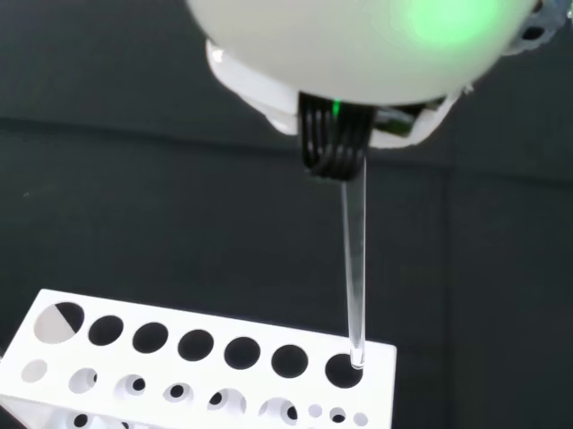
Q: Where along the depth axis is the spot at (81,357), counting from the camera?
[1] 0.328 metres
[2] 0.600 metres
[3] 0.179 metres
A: [1] 0.328 metres
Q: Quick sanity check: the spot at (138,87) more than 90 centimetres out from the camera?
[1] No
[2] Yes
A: [1] No
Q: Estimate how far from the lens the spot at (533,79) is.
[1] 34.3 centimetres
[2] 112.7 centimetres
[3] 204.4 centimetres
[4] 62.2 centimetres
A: [4] 62.2 centimetres
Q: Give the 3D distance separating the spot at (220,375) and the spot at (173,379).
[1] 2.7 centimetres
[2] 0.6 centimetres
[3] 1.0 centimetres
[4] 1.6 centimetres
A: [1] 2.7 centimetres
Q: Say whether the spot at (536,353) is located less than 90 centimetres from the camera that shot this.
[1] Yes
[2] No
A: [1] Yes
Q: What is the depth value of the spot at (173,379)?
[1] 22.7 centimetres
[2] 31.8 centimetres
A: [2] 31.8 centimetres
